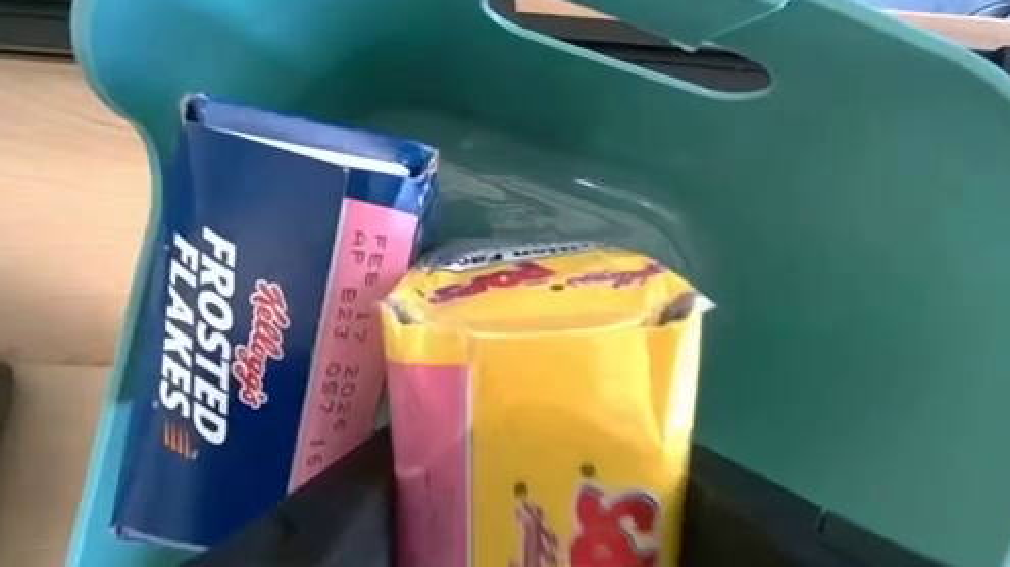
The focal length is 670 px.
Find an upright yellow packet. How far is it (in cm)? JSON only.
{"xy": [545, 449], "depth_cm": 7.9}
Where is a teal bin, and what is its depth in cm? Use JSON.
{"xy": [882, 286], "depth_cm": 14.9}
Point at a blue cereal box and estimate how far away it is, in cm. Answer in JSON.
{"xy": [260, 378], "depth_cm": 10.0}
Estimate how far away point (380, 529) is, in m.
0.082
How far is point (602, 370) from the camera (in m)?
0.078
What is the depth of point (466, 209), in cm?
21.2
